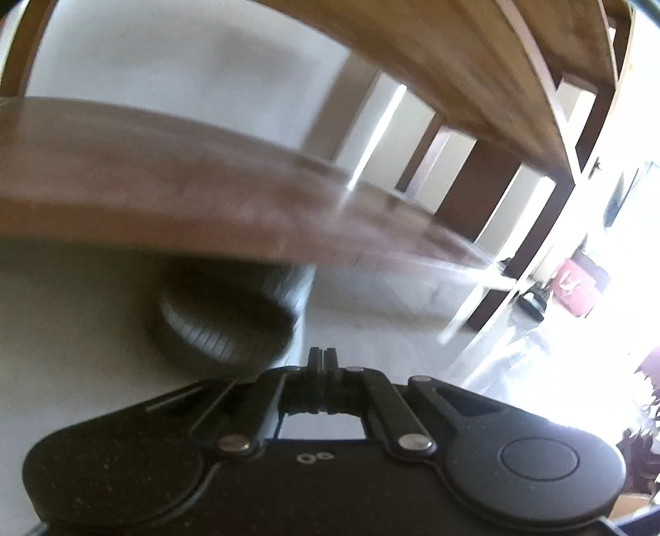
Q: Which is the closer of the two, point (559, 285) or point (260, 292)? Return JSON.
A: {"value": "point (260, 292)"}
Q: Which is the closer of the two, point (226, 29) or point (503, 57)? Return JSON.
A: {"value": "point (503, 57)"}
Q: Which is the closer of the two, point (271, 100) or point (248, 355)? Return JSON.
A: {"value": "point (248, 355)"}
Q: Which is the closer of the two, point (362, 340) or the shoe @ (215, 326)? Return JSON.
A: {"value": "shoe @ (215, 326)"}
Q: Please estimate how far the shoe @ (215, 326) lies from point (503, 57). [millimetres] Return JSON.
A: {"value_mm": 279}
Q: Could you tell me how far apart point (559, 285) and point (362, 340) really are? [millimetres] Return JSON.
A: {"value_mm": 2055}
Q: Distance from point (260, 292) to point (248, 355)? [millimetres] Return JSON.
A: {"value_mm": 42}
